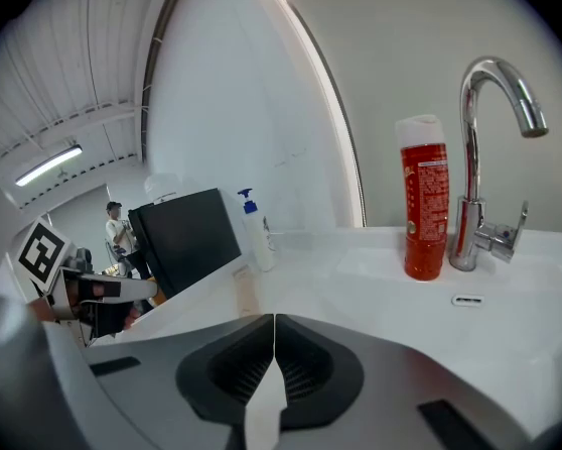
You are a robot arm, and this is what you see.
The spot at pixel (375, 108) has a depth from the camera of 33 centimeters.
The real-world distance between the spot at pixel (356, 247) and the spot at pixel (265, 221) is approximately 22 centimeters.
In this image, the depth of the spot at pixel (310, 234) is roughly 40 centimeters.
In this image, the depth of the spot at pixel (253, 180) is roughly 51 centimeters.
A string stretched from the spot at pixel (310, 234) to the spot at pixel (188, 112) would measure 90 centimeters.
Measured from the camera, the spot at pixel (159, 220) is 50 centimeters away.
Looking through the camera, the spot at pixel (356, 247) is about 31 centimeters away.
